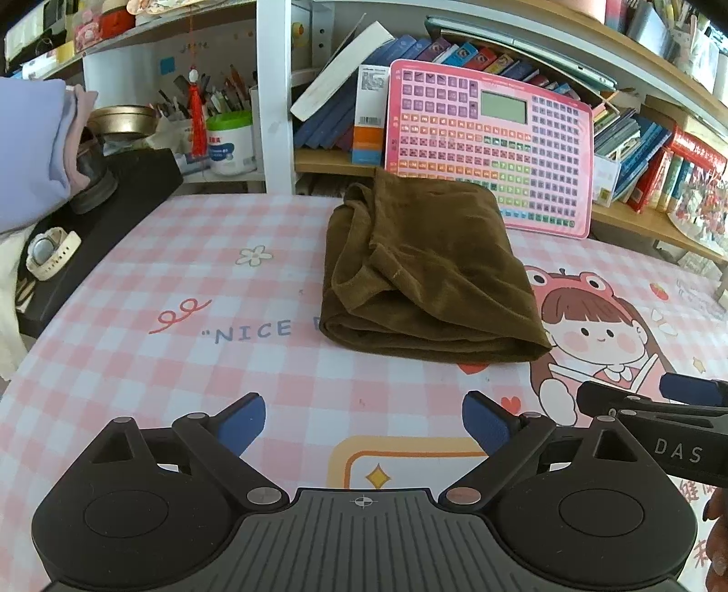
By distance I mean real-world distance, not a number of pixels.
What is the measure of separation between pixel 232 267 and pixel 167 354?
118 mm

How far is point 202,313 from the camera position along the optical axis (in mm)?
277

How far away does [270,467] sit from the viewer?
0.611ft

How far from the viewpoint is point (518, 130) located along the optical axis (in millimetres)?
377

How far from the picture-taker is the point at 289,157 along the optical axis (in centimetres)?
42.0

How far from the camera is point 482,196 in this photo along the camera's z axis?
1.091 feet

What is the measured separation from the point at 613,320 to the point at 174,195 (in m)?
0.628

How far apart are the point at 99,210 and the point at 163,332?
9.71 inches

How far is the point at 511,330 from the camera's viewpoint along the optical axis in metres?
0.229

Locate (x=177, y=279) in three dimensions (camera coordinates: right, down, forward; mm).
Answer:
(-191, -35, 308)

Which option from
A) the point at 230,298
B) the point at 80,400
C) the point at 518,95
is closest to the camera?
the point at 80,400

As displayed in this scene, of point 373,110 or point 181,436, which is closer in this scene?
point 181,436

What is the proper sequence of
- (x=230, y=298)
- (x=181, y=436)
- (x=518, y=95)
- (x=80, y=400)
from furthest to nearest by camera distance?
1. (x=518, y=95)
2. (x=230, y=298)
3. (x=80, y=400)
4. (x=181, y=436)

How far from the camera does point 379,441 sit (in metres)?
0.205

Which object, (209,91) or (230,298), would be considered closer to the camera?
(230,298)

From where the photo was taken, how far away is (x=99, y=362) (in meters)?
0.226

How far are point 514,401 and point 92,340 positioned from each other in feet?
1.205

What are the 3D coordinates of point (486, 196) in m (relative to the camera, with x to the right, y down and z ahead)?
(0.132, -0.128, 0.339)

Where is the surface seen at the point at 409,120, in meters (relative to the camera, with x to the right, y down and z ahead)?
(0.055, -0.241, 0.374)

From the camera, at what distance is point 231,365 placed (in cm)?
24.0

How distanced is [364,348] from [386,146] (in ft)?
0.909

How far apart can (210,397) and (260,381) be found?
0.039 meters

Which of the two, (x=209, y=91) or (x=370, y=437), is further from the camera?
(x=209, y=91)
